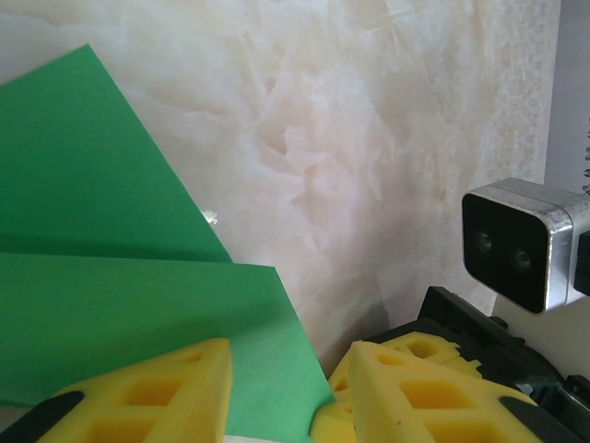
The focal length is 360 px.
**Question:** Length of the straight line joining pixel column 210, row 430 and the green paper at column 111, row 240?
**Answer:** about 4.6 cm

**Question:** is the camera less than 10 cm away from the green paper at column 111, row 240
(yes/no)
**Answer:** yes

**Question:** I'm trying to figure out how much farther back pixel column 532, row 38 is than pixel column 30, row 372. Any idea?
**Answer:** about 31.8 cm

**Question:** Does the gap between the lens and pixel column 54, row 388 exceed 5 cm? (yes/no)
**Answer:** yes

**Question:** what depth is pixel column 239, row 145 at
**Answer:** about 11.2 cm

